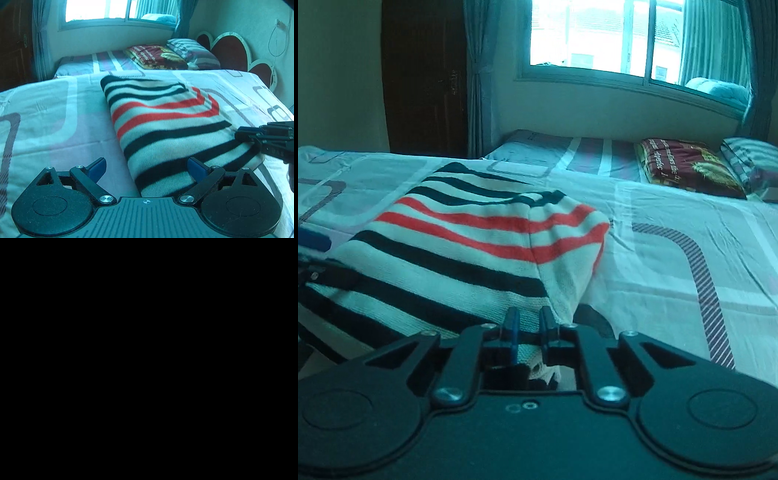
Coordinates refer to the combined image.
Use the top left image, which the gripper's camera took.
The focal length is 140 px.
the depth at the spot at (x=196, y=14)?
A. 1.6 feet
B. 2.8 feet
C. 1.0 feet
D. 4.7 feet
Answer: D
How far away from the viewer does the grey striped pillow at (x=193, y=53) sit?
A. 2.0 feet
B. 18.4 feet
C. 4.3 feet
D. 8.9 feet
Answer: C
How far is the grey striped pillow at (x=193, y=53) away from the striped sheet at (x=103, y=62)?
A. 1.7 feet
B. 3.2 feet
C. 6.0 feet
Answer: B
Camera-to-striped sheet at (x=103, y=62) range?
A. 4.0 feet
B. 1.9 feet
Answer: A
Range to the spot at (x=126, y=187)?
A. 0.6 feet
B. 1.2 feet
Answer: A
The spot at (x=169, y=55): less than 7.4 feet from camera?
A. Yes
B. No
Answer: A
